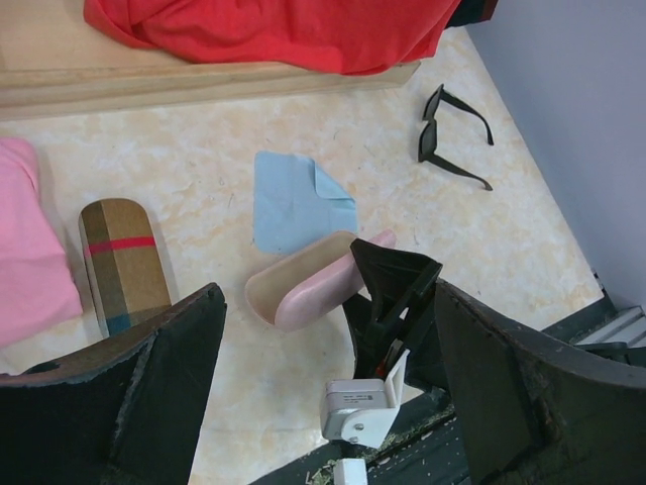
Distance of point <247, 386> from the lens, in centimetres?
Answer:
39.5 cm
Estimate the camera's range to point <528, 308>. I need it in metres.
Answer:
0.600 m
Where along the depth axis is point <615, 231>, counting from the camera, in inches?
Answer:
28.4 in
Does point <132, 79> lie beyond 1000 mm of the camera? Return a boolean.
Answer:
false
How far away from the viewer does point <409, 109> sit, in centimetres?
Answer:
64.8 cm
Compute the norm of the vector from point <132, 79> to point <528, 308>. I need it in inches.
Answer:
24.0 in
